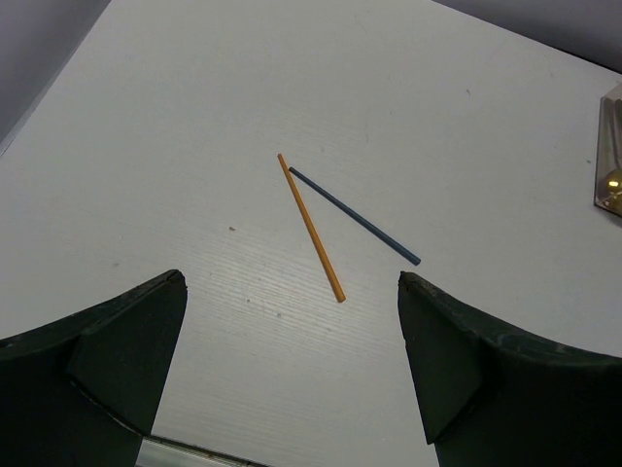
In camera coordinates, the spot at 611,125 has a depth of five hundred eighty-one millimetres.
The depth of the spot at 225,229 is four hundred eleven millimetres.
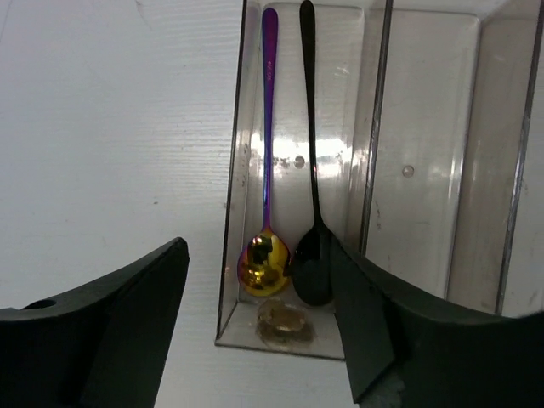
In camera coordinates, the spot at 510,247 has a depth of two hundred thirty-nine millimetres.
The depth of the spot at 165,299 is one hundred sixteen millimetres.
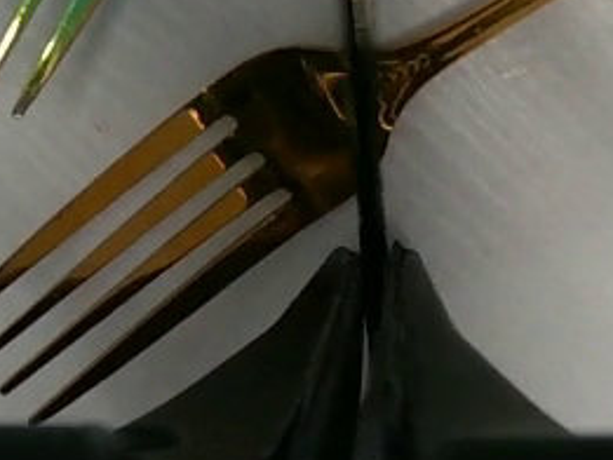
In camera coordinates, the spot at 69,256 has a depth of one hundred fifty-six millimetres.
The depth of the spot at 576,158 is one hundred forty millimetres.
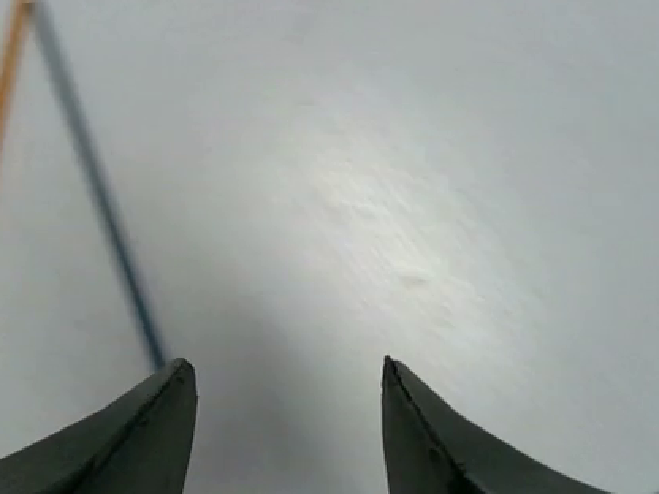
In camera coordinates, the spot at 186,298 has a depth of two hundred sixty-one millimetres.
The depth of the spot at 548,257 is two hundred sixty-eight millimetres.
